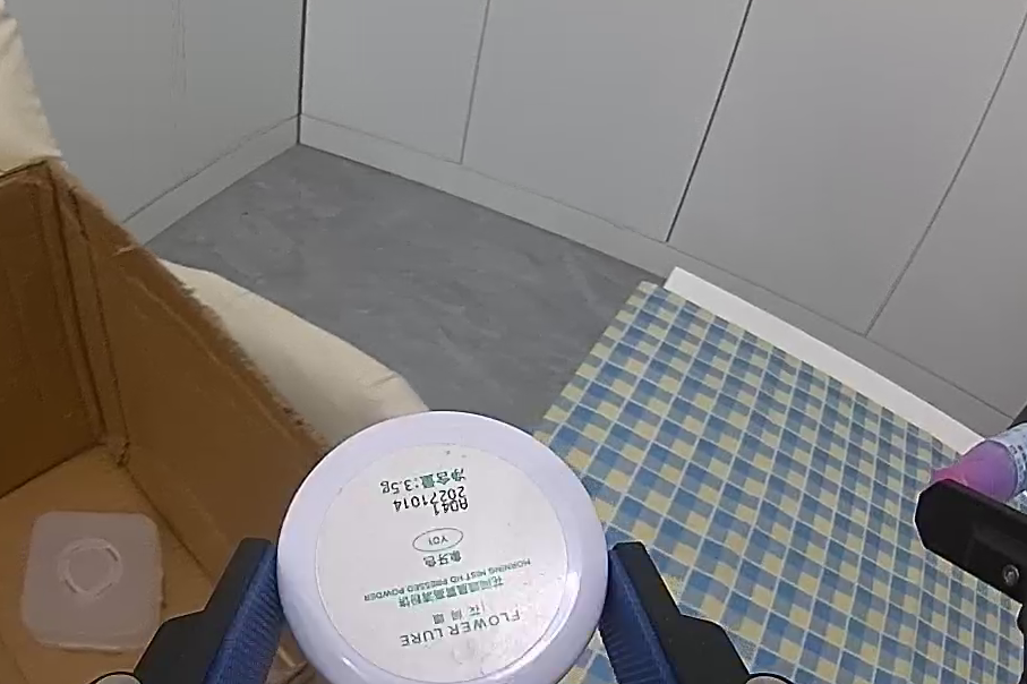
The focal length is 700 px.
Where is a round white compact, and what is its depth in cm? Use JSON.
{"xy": [444, 548], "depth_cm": 11.3}
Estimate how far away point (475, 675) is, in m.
0.102
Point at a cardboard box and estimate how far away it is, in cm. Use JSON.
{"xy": [17, 395], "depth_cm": 36.0}
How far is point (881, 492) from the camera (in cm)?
45.7
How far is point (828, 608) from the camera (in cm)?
38.2
